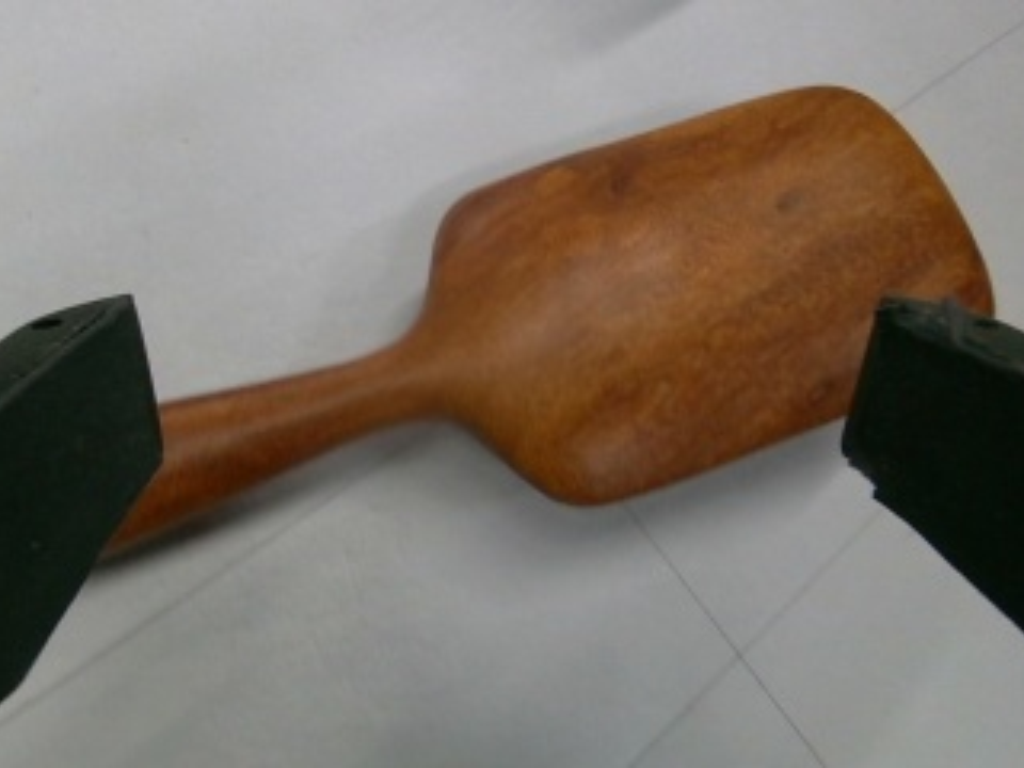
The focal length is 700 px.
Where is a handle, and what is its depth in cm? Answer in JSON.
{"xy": [244, 433], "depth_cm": 14.9}
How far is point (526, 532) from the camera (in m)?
0.18
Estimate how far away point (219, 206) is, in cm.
18.6
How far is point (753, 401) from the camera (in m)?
0.15
